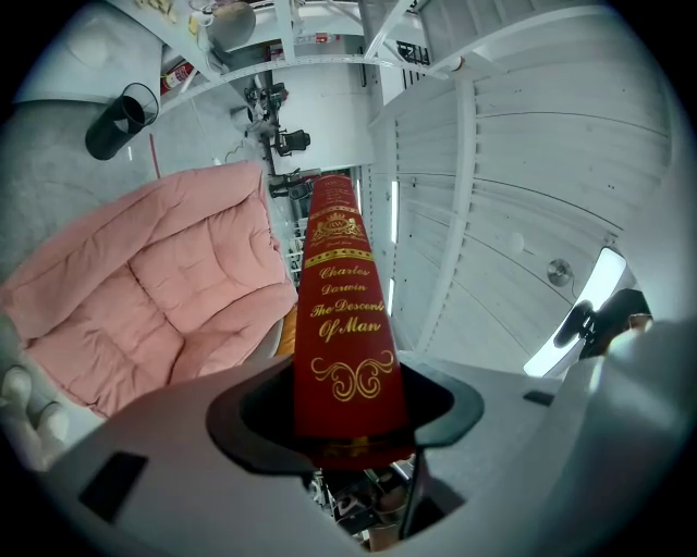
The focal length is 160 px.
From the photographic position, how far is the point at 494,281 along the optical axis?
156.6 cm

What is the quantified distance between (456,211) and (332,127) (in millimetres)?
3611

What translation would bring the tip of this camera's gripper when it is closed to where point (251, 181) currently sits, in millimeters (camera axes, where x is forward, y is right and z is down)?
(346, -324, -367)

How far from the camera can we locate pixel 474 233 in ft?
5.769

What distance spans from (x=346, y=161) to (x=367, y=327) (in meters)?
4.822

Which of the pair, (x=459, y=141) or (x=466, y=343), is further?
(x=466, y=343)

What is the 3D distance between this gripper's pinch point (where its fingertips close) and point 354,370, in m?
0.030

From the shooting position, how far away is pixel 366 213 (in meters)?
5.268

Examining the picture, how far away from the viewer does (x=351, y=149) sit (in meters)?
3.654

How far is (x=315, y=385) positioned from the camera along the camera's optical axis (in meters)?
0.079

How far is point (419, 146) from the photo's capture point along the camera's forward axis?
7.400 feet

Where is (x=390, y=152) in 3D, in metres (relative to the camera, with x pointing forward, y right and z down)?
(3.004, 0.938, -2.656)

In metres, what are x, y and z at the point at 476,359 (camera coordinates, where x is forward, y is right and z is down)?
(1.934, 1.939, 1.257)

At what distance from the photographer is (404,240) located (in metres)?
3.642

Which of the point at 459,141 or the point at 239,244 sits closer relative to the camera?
the point at 239,244

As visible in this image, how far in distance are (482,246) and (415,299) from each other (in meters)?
2.164

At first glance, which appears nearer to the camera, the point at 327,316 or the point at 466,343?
the point at 327,316

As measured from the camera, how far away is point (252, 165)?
0.432m

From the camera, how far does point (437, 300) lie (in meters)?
2.586

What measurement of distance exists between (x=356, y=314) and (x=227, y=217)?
1.939 feet

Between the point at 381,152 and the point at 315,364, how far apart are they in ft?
15.455

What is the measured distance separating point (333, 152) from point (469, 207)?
3520 millimetres

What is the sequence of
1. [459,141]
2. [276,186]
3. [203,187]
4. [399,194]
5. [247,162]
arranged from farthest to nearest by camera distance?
[276,186] > [399,194] > [459,141] > [247,162] > [203,187]

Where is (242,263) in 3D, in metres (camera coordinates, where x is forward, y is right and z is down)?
(0.557, -0.391, -0.045)

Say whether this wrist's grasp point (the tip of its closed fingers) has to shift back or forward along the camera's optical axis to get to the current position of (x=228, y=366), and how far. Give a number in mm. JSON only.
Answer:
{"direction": "forward", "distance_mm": 349}

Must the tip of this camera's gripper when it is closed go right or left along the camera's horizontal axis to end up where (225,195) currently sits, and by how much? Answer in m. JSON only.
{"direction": "left", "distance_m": 0.376}

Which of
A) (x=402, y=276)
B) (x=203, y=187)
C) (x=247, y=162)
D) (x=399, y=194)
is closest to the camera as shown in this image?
(x=203, y=187)
